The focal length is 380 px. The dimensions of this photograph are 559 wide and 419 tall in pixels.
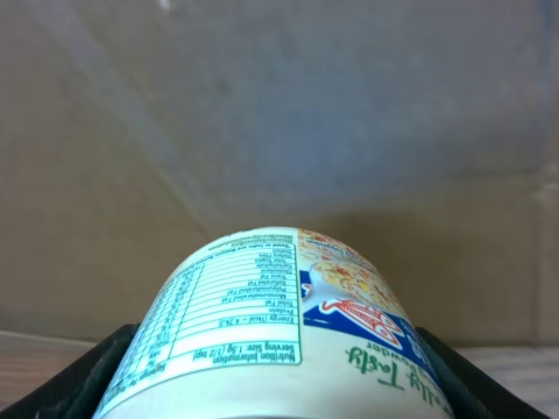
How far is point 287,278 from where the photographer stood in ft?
0.250

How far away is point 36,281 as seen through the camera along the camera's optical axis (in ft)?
0.922

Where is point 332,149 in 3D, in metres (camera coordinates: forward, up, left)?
(0.142, 0.023, -0.020)

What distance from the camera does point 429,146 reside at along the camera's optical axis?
5.26 inches

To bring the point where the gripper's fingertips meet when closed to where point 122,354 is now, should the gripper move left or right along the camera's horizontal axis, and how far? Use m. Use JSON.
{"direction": "left", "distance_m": 0.032}

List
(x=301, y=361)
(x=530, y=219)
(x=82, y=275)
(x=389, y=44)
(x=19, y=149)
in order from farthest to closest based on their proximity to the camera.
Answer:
(x=82, y=275), (x=19, y=149), (x=530, y=219), (x=389, y=44), (x=301, y=361)

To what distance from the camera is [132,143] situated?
0.521ft

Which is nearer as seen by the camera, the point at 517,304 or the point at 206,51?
the point at 206,51

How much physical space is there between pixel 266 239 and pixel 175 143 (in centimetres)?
8.2

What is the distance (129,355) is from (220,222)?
4.53 inches

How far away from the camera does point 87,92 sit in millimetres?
143

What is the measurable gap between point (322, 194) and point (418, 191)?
0.039 metres

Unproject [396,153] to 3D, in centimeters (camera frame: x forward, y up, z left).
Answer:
(13.8, 2.1, -4.3)

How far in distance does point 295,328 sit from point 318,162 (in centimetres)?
9.2

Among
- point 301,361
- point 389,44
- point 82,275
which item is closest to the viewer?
point 301,361

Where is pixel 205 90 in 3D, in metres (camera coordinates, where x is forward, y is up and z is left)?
(0.133, 0.042, 0.026)

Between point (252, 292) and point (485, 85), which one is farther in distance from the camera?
point (485, 85)

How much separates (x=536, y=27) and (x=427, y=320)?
0.160 metres

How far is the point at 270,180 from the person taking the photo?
6.31 inches

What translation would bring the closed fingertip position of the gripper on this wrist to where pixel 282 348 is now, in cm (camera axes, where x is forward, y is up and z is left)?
(-3.3, 1.2, -0.1)

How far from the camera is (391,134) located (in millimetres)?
133

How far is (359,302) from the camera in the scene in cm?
7.5

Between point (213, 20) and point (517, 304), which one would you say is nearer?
point (213, 20)

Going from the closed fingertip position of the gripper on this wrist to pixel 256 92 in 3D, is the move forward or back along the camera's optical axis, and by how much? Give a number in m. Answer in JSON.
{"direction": "forward", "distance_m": 0.036}

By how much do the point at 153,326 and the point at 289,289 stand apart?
2.9 centimetres

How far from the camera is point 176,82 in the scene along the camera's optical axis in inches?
5.23

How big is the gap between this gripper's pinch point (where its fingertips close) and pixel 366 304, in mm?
31
